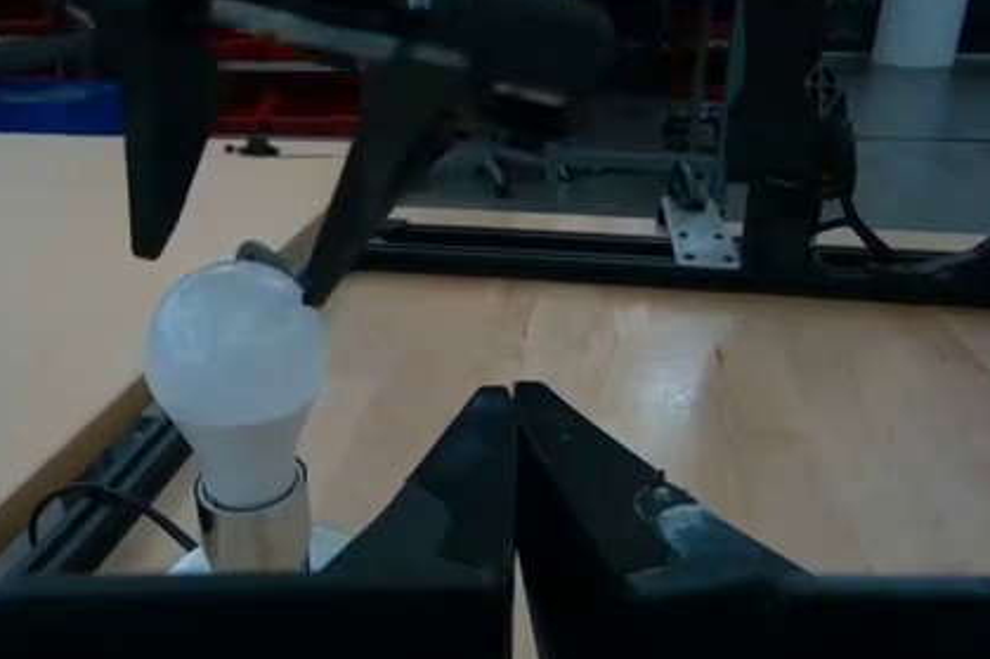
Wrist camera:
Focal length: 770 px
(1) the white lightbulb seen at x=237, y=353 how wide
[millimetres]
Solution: My estimate is 59 millimetres.
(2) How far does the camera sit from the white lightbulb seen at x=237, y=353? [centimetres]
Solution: Around 25.4 centimetres.
